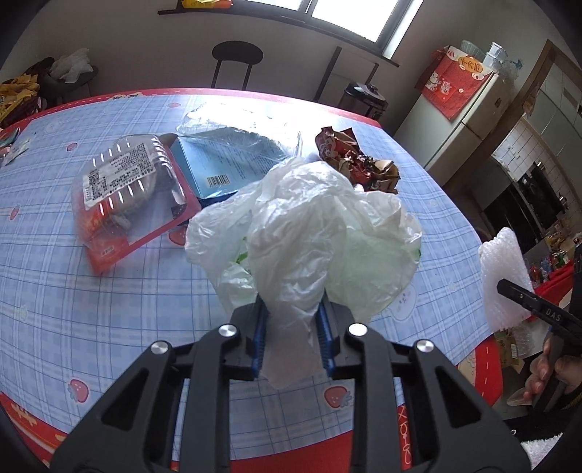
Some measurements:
Prompt: Point [223, 211] is how far from the crumpled white plastic bag at [313, 233] (m)? No need to be exact.
Response: 0.06 m.

Prompt: Would you say the stool at [238, 52] or the blue box at [222, 164] is farther from the camera?
Response: The stool.

Prompt: How much more distant from the viewpoint is point [242, 324] than point [419, 397] (m)? No need to be exact.
Response: 0.04 m.

Prompt: Report the depth value at point [470, 197]. Measure in m. No need to be exact.
Response: 2.60 m.

Prompt: Between the stool at [238, 52] and the blue box at [222, 164], how far is it (m)? No need to be exact.
Response: 0.94 m.

